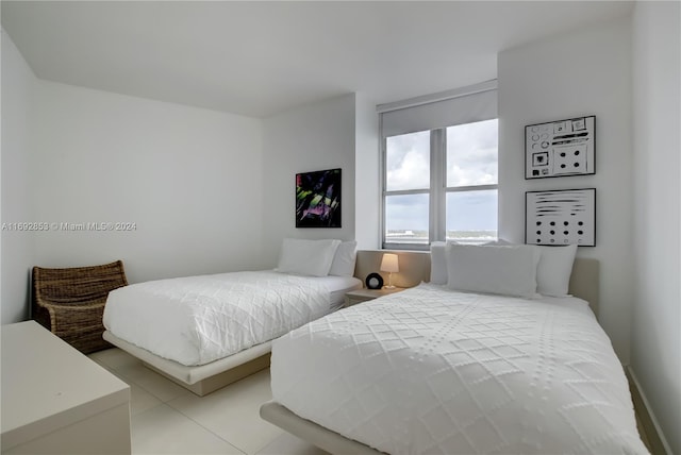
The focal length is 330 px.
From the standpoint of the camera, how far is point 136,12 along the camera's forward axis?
2361mm

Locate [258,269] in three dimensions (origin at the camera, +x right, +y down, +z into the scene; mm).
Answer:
(-1210, 617, 4906)

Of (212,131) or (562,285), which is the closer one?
(562,285)

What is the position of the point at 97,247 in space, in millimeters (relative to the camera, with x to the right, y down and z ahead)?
(-2623, 212, 3607)

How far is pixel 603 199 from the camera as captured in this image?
257 cm

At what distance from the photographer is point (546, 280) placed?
2506mm

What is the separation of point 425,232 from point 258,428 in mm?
2734

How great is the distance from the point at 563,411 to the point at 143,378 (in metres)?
2.73

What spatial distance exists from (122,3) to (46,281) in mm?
2558

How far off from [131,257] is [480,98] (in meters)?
4.24

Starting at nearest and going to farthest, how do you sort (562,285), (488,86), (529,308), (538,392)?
(538,392)
(529,308)
(562,285)
(488,86)

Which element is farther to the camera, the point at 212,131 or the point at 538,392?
the point at 212,131

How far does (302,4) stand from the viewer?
231 centimetres

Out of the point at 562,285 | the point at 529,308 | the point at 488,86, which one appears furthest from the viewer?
the point at 488,86

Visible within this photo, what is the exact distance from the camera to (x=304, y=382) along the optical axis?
1524mm

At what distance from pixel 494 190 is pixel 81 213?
4368 mm

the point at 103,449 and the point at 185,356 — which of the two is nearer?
the point at 103,449

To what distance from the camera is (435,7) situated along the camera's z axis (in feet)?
7.66

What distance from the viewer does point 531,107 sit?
2855 millimetres

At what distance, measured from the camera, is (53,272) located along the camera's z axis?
3217 millimetres

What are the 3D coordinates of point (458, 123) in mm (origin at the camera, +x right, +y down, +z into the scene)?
(1290, -1139, 3670)

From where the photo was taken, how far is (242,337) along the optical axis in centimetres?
231

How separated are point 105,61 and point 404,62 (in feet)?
8.97
